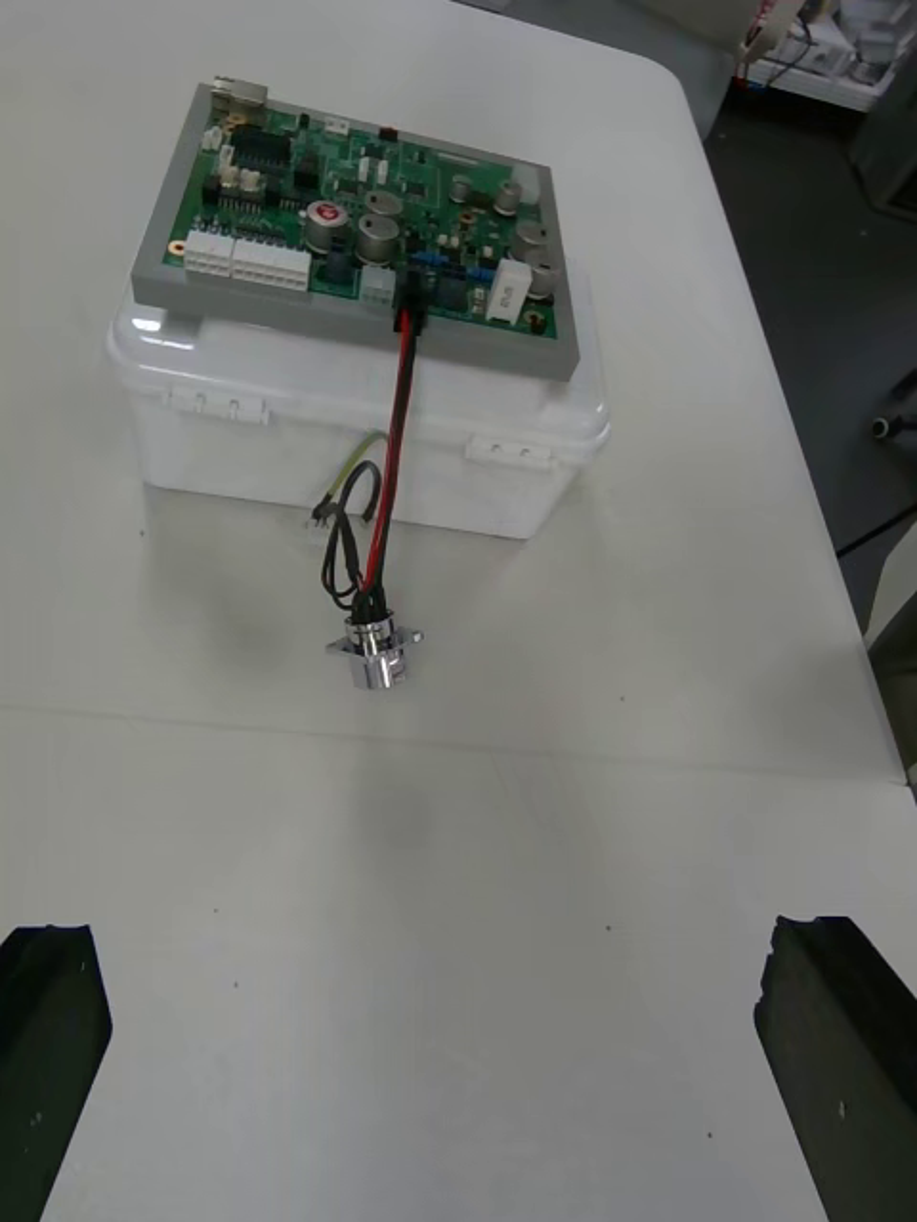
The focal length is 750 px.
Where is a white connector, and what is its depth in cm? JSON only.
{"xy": [199, 252], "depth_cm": 30.2}
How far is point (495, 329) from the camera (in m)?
0.332
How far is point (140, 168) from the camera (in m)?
0.568
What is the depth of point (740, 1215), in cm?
31.3
